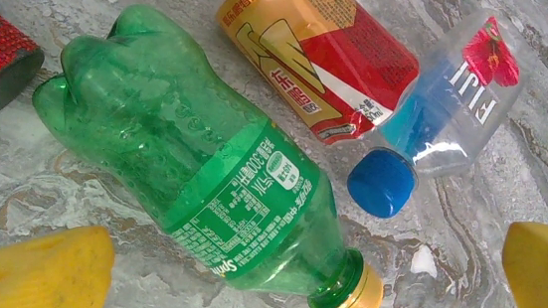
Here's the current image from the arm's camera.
> Let me know whether the green label exceeds 2.2 inches in width.
no
> Distance from the green label at pixel 257,206 to the Fiji bottle at pixel 470,79, in inches? Digits only.
5.7
> Which one is closer to the lens, the green label or the Fiji bottle at pixel 470,79, in this image?
green label
> Find the true width of the green bottle at pixel 139,103. Report lengths in inches. Digits only.
2.2
